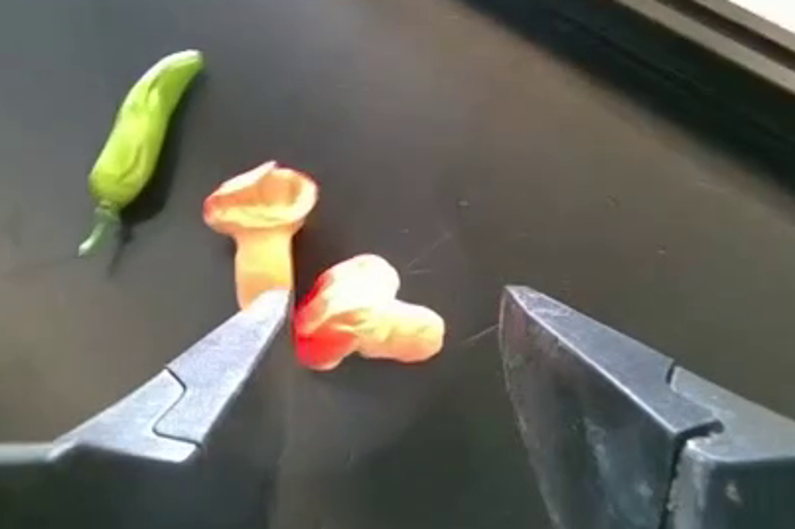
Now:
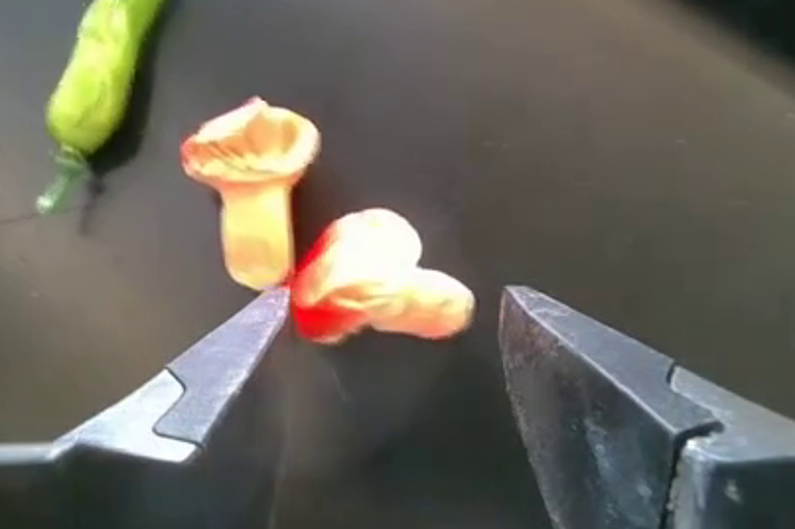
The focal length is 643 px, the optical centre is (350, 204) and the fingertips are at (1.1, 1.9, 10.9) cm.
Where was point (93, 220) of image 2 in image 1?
[121, 263]
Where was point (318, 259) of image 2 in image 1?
[315, 297]
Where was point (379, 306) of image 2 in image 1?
[368, 330]
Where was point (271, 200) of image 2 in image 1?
[277, 244]
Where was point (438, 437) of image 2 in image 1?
[419, 449]
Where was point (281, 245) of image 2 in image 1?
[283, 282]
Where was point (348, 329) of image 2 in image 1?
[339, 355]
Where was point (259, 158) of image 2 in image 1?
[269, 208]
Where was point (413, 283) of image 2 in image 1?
[395, 313]
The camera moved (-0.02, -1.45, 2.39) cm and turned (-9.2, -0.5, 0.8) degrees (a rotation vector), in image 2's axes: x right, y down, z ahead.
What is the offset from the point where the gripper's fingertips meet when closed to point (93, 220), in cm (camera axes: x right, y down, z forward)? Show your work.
Match in image 1: (121, 263)
Lens distortion: small
With the camera's turn undone = (121, 263) rotated by (9.2, 0.5, -0.8) degrees = (128, 163)
Parallax in y = 163 - 220 = -57 px
Pixels from centre = 163 - 204 = -41 px
Depth = (focal length * move down - pixels from centre * move ahead) / parallax = (643 * (-1.45) - (-41) * 2.39) / (-57) = (-932.35 - (-97.99)) / (-57) = -834.36 / (-57) = 14.6 cm
Right of the camera = (x - centre x) * depth / focal length = (93 - 350) * 14.6 / 643 = -5.8 cm
Down from the camera = (y - centre y) * depth / focal length = (220 - 204) * 14.6 / 643 = 0.4 cm
From the fingertips = (right, down, depth) - fingertips = (-5.8, 0.4, 14.6) - (1.1, 1.9, 10.9) = (-6.9, -1.5, 3.7) cm
Between the fingers? no
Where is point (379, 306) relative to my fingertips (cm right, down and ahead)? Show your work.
Match in image 1: (368, 330)
Lens distortion: small
With the camera's turn undone = (368, 330) rotated by (9.2, 0.5, -0.8) degrees = (374, 225)
Parallax in y = 225 - 306 = -81 px
Pixels from centre = 225 - 204 = 21 px
Depth = (focal length * move down - pixels from centre * move ahead) / parallax = (643 * (-1.45) - 21 * 2.39) / (-81) = (-932.35 - 50.19) / (-81) = -982.54 / (-81) = 12.1 cm
Right of the camera = (x - centre x) * depth / focal length = (379 - 350) * 12.1 / 643 = 0.5 cm
Down from the camera = (y - centre y) * depth / focal length = (306 - 204) * 12.1 / 643 = 1.9 cm
From the fingertips = (right, down, depth) - fingertips = (0.5, 1.9, 12.1) - (1.1, 1.9, 10.9) = (-0.6, 0.0, 1.2) cm
Between the fingers? maybe
